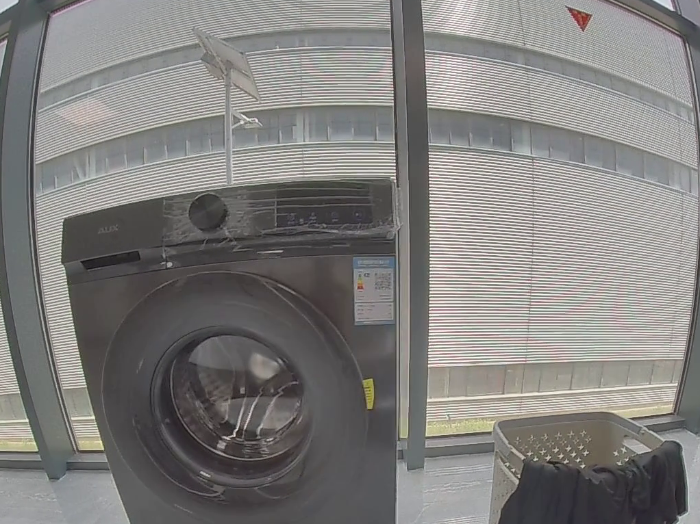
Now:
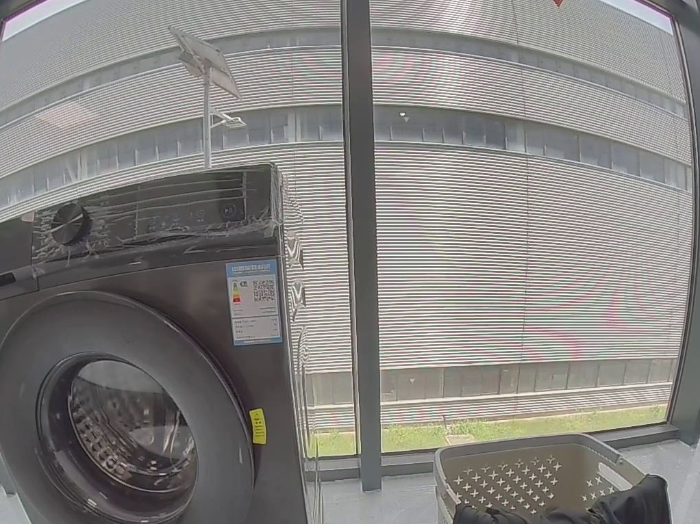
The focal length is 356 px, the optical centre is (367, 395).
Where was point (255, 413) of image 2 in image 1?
[367, 382]
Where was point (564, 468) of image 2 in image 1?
[593, 441]
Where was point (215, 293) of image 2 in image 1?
[341, 281]
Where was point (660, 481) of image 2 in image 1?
[677, 445]
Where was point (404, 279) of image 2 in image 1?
[446, 278]
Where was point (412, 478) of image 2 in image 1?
[448, 459]
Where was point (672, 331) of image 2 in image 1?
[676, 333]
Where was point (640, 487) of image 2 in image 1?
[661, 448]
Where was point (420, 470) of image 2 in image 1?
[453, 453]
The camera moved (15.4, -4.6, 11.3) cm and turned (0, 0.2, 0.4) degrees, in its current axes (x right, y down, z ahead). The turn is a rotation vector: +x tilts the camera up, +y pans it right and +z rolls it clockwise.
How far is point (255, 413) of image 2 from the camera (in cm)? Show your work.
Same point in image 1: (367, 382)
Lens distortion: small
Corrected for the turn = (367, 382) rotated by (0, -0.2, -0.4) degrees = (366, 382)
Disparity in x = 366 - 255 = 111 px
Pixels from centre = 366 - 367 = -1 px
Depth = (focal length * move right - pixels from centre * move ahead) / disparity = (356 * 15.4 - (-1) * 11.3) / 111 = (5482.4 - (-11.3)) / 111 = 5493.7 / 111 = 49.5 cm
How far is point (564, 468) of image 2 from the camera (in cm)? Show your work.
Same point in image 1: (593, 441)
Lens distortion: too large to triangulate
Depth ~ 73.0 cm
